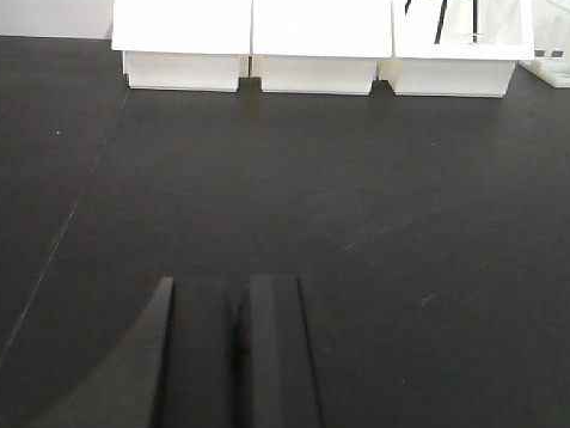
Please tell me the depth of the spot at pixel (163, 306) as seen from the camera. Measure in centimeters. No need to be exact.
10
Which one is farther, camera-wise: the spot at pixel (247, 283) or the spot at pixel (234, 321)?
spot at pixel (247, 283)
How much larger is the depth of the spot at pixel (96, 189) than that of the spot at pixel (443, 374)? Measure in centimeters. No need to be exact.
14
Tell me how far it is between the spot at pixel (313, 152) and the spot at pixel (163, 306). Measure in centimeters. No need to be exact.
46
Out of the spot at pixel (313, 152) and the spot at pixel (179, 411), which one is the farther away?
spot at pixel (313, 152)
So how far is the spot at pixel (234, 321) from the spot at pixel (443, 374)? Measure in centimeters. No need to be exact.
26
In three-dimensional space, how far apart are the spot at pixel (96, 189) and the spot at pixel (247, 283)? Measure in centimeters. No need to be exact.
17
